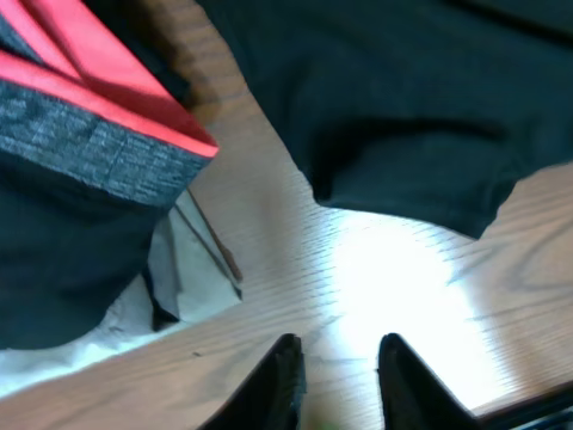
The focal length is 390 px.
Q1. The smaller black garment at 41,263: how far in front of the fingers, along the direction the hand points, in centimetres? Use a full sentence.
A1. Along the tool axis, the smaller black garment at 41,263 sits beyond the tool tip by 9.6 cm.

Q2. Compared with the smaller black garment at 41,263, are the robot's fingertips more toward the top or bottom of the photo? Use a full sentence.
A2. The robot's fingertips are nearer the bottom of the photo than the smaller black garment at 41,263.

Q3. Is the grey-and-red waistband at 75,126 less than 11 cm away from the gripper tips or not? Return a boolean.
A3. false

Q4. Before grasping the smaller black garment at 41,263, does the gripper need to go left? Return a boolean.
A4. true

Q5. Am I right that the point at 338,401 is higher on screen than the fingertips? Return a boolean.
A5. False.

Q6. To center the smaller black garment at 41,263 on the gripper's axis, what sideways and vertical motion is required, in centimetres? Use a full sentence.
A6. The in-plane displacement from the gripper axis to the smaller black garment at 41,263 amounts to 15.5 cm left and 3.7 cm down.

